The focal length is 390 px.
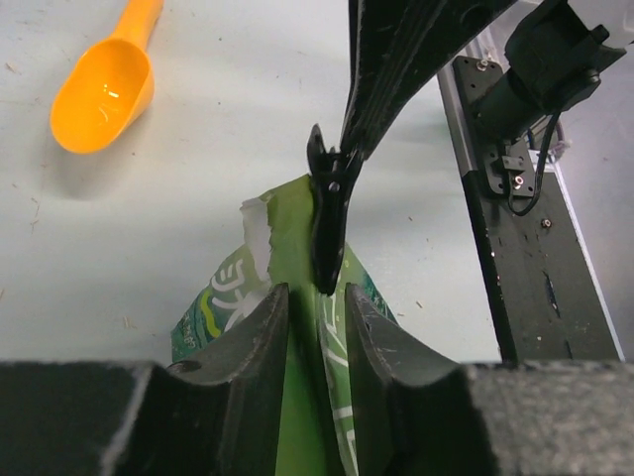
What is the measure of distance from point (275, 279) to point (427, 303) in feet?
0.760

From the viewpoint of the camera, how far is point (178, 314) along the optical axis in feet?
0.984

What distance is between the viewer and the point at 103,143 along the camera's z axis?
28.3cm

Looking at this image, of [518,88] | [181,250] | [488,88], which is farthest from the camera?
[488,88]

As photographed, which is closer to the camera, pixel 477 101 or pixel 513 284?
pixel 513 284

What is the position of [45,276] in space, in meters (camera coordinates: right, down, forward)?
(-0.205, 0.026, 0.285)

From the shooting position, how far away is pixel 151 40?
0.388m

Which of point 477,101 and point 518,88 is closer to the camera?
point 518,88

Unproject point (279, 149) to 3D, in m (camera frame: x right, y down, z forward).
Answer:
(-0.040, -0.090, 0.379)

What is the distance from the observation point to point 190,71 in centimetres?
38.6

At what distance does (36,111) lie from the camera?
13.00 inches

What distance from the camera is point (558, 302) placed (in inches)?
15.44

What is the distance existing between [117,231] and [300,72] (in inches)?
9.97

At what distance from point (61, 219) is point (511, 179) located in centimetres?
43.8

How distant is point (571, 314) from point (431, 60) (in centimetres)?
36.4

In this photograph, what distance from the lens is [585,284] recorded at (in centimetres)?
40.9

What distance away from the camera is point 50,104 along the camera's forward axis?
0.336m

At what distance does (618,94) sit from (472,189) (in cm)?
34.2

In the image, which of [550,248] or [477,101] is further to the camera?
[477,101]

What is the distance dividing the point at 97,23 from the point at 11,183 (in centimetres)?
18.8

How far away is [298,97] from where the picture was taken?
1.343 feet

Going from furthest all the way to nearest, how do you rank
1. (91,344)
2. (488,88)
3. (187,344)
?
(488,88) → (91,344) → (187,344)

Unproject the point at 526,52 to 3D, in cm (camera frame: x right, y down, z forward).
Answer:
(19.4, -17.8, 36.0)
